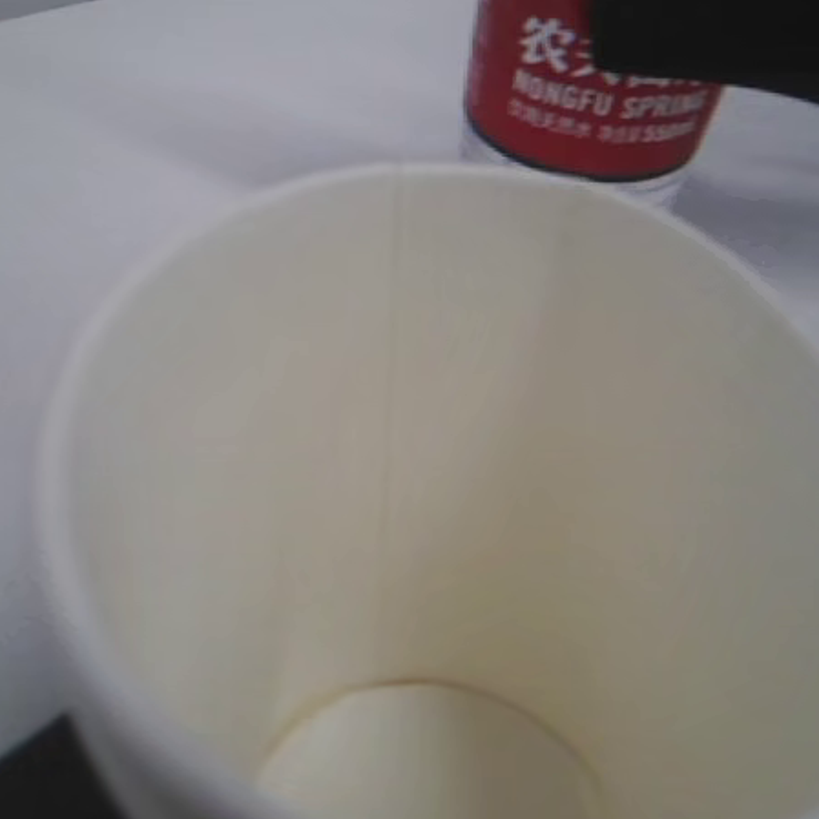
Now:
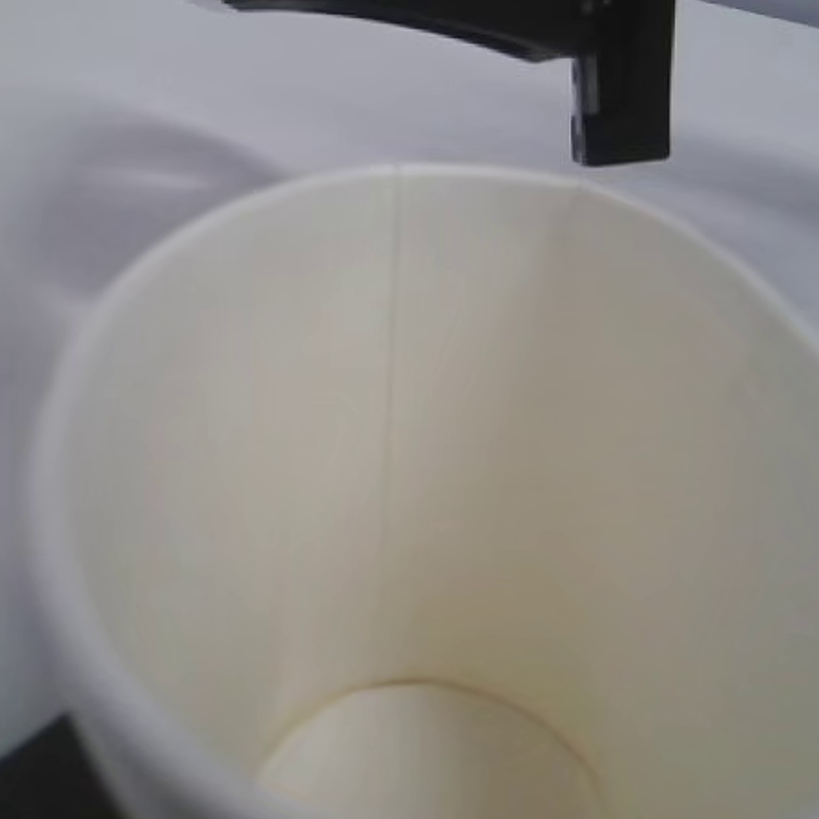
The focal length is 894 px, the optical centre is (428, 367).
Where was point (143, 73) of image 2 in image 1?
[394, 55]
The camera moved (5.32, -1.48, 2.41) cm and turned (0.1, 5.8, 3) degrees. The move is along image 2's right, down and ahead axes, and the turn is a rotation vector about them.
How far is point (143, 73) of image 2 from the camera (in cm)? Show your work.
Match in image 1: (394, 55)
Lens distortion: small
Without the rotation = (394, 55) rotated by (-0.1, -5.8, -3) degrees = (286, 58)
Shift in x = 286 - 143 = 143 px
Pixels from centre = 286 - 428 = -142 px
Depth = (focal length * move right - pixels from centre * move ahead) / shift = (894 * 5.32 - (-142) * 2.41) / 143 = (4756.08 - (-342.22)) / 143 = 5098.3 / 143 = 35.7 cm
